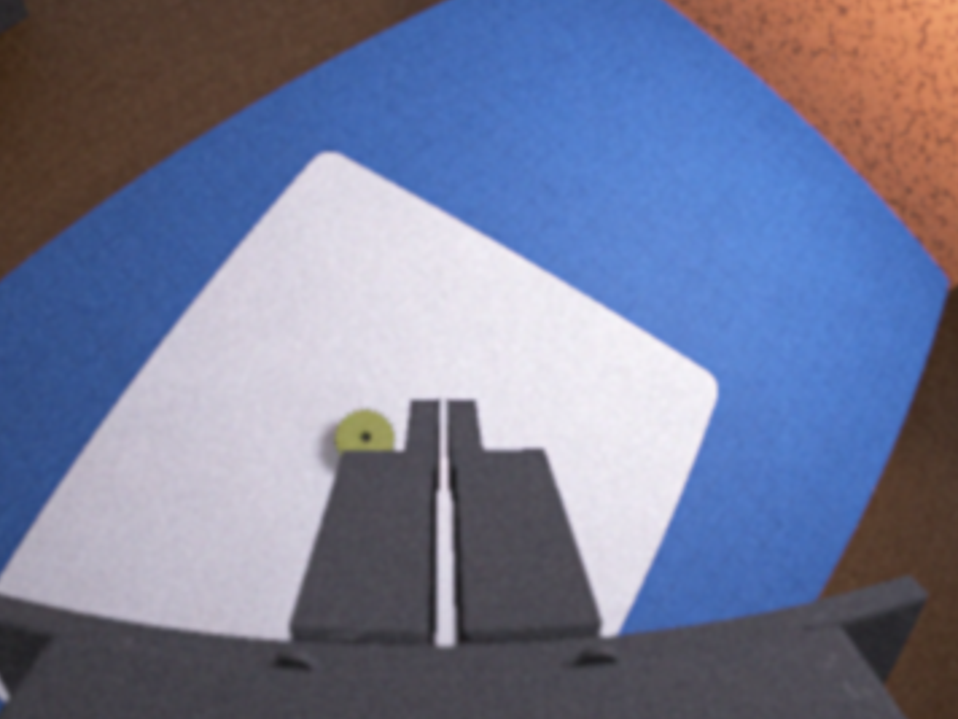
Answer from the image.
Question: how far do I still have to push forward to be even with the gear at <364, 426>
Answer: Close to 26 centimeters.

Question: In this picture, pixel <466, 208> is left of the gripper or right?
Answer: Going by the photo, right.

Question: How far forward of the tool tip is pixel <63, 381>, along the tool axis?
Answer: Still 25 centimeters.

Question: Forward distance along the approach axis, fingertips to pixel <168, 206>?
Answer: Approximately 36 centimeters.

